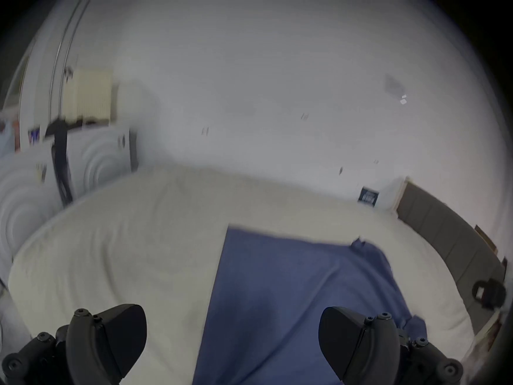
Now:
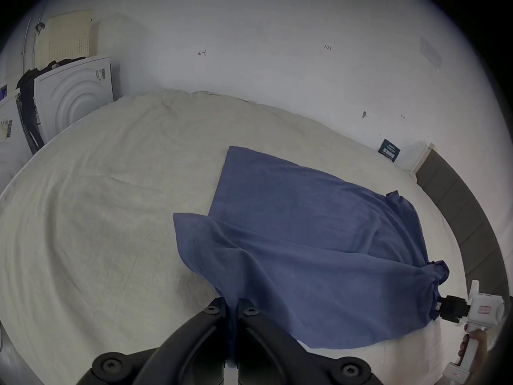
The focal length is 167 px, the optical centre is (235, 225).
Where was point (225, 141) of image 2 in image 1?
[225, 218]
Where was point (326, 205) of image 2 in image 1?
[292, 260]
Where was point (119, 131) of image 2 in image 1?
[148, 206]
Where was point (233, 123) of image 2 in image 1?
[231, 202]
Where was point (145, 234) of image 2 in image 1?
[180, 280]
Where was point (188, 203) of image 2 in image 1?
[204, 264]
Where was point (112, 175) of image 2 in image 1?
[152, 242]
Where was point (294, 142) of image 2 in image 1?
[275, 214]
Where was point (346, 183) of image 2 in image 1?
[311, 242]
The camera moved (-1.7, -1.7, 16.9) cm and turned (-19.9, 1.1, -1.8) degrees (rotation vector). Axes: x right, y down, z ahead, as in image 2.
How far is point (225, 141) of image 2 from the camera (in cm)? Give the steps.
Same point in image 1: (225, 218)
Lens distortion: too large to triangulate
Depth by eye: about 34.7 cm
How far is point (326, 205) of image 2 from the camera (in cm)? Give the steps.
Same point in image 1: (292, 260)
Lens distortion: too large to triangulate
Depth by eye: about 26.3 cm
